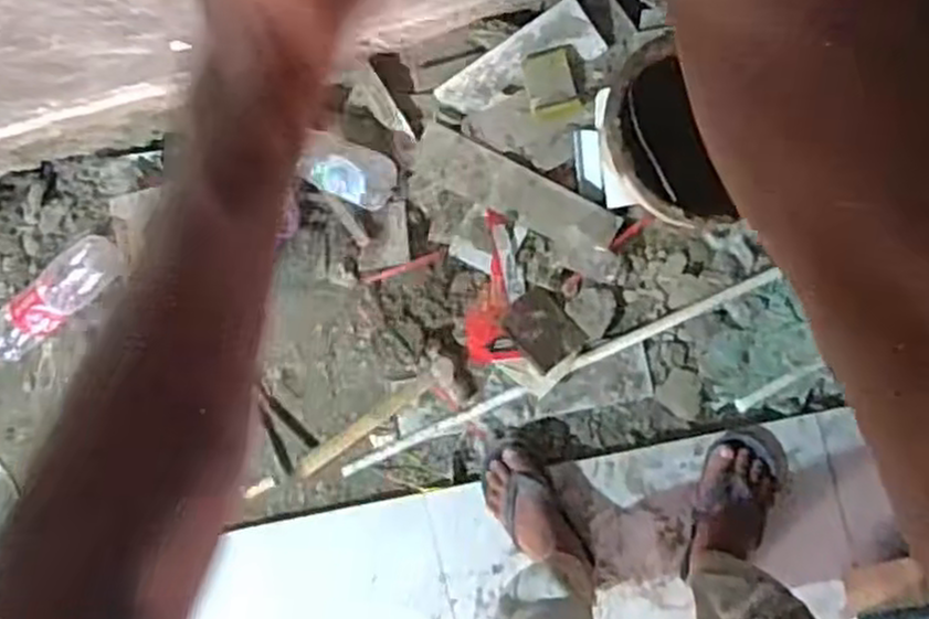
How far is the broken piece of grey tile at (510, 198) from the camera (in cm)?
130.5
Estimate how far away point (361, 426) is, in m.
1.327
